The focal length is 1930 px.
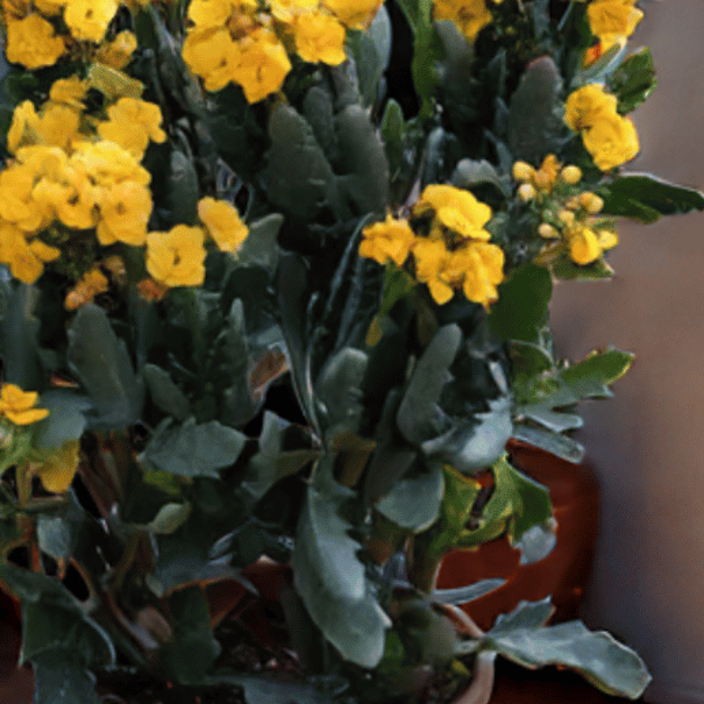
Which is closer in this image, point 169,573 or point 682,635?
point 169,573

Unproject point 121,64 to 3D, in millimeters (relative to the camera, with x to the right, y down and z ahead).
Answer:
(-215, -269, 1809)

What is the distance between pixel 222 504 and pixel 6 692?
4.63ft

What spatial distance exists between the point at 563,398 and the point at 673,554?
4.18 feet

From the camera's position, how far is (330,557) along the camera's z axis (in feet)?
5.61

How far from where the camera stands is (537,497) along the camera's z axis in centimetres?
200

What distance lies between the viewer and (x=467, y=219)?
1662 millimetres

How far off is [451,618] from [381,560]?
0.15 m

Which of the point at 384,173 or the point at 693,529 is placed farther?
the point at 693,529

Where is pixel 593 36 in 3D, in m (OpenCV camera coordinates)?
(0.23, -0.30, 1.86)

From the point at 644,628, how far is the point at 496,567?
31 cm

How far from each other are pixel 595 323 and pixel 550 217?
141 centimetres

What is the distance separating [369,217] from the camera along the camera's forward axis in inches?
70.1

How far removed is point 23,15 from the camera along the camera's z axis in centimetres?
177

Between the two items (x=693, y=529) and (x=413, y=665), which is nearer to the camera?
(x=413, y=665)

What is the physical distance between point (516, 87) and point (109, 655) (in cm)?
66

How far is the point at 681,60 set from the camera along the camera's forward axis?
301 centimetres

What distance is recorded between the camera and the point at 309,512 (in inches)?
68.4

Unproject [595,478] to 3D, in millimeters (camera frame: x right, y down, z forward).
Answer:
(394, 206, 3151)

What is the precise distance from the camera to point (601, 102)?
1.76 meters

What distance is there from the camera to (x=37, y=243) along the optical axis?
1687 millimetres
